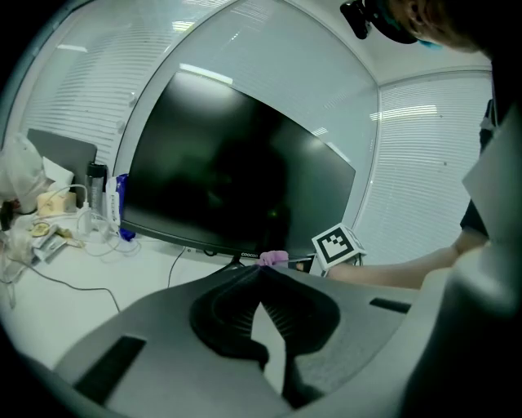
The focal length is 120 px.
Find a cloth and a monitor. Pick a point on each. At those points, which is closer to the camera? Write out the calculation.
Cloth: at (273, 258), depth ~ 28.5 cm
Monitor: at (237, 180), depth ~ 25.5 cm
Depths: 25.5 < 28.5
Answer: monitor
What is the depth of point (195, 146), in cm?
21.1
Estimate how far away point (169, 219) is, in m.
0.220
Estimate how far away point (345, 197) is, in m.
0.391
